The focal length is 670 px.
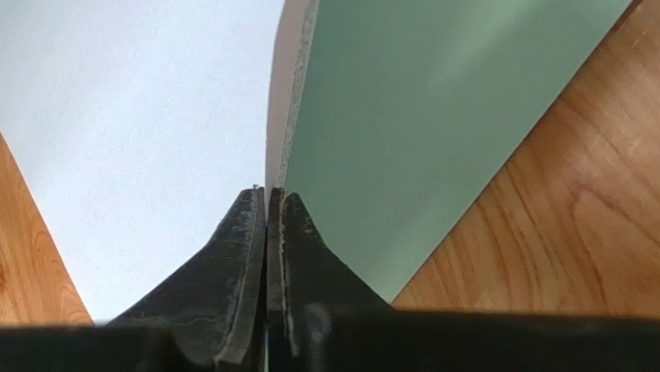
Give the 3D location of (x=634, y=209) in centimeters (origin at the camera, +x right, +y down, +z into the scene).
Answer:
(6.2, 0.5, 14.3)

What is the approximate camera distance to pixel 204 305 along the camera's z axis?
3.33 inches

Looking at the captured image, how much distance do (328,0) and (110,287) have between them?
0.150 meters

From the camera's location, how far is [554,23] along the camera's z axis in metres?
0.148

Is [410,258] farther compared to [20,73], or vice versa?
[20,73]

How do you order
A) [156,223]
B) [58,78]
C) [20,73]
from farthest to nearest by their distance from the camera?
[20,73]
[58,78]
[156,223]

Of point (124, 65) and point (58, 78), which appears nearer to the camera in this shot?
point (124, 65)

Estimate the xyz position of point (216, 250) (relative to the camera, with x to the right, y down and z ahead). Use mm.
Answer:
(-18, 10, 107)

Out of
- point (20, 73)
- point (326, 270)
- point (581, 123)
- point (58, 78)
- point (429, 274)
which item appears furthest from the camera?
point (20, 73)

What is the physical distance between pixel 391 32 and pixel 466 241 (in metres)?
0.056

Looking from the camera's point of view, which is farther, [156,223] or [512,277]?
[156,223]

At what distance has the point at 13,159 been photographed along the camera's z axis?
312 mm

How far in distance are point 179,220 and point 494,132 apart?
4.74 inches

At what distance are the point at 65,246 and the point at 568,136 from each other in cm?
21.7

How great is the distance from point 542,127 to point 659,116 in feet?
0.077

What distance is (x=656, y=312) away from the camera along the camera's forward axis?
0.470 feet

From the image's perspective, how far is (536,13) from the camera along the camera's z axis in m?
0.151

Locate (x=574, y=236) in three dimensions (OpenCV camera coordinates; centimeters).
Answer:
(5.2, 1.1, 15.1)

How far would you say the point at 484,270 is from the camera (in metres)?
0.165

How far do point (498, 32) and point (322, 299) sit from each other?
0.094 metres

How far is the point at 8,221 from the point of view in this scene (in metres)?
0.319

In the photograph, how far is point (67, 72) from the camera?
274 mm

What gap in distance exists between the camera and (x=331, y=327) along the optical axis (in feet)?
0.114
